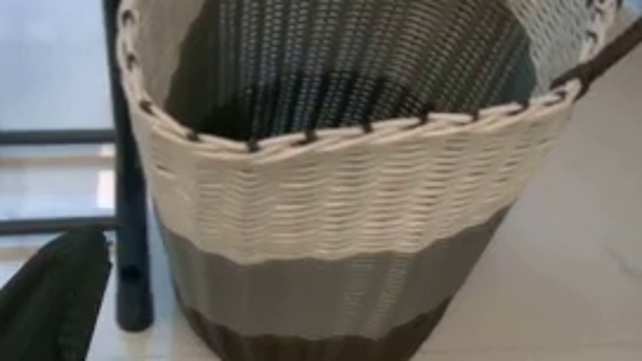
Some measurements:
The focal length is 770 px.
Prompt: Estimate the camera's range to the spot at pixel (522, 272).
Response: The depth of the spot at pixel (522, 272) is 100.4 centimetres.

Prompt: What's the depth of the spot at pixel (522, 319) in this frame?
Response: Along the camera's viewing axis, the spot at pixel (522, 319) is 95.1 centimetres out.

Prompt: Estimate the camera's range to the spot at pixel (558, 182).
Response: The camera sees the spot at pixel (558, 182) at a depth of 112.4 centimetres.

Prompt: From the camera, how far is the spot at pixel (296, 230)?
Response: Along the camera's viewing axis, the spot at pixel (296, 230) is 52.8 centimetres out.

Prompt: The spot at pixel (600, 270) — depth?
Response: From where the picture was taken, the spot at pixel (600, 270) is about 102.8 centimetres away.

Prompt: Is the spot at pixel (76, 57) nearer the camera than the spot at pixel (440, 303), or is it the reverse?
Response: Looking at the spot at pixel (76, 57) and the spot at pixel (440, 303), what sits nearer the lens is the spot at pixel (440, 303).

